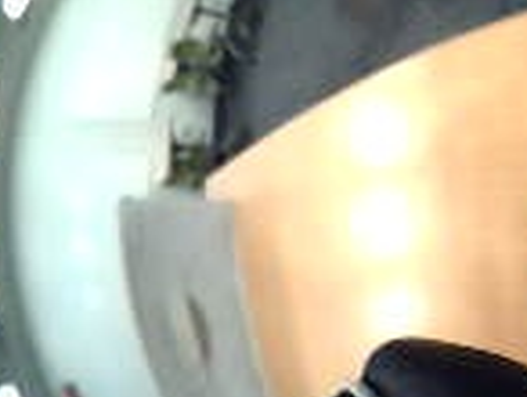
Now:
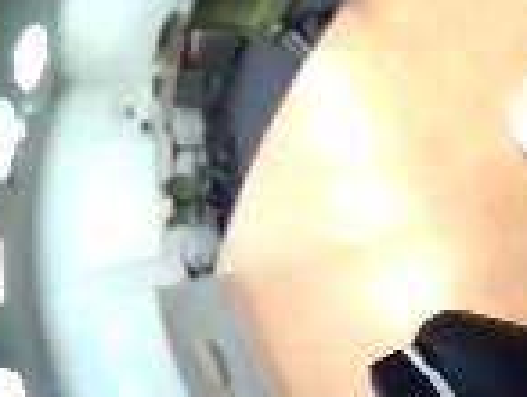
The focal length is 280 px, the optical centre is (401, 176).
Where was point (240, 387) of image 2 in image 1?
[222, 365]
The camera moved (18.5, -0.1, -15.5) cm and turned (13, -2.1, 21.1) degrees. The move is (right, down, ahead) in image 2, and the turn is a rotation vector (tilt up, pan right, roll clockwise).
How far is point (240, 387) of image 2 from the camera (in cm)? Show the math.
In image 1: (222, 365)
Lens distortion: too large to triangulate
Depth ≈ 38.2 cm
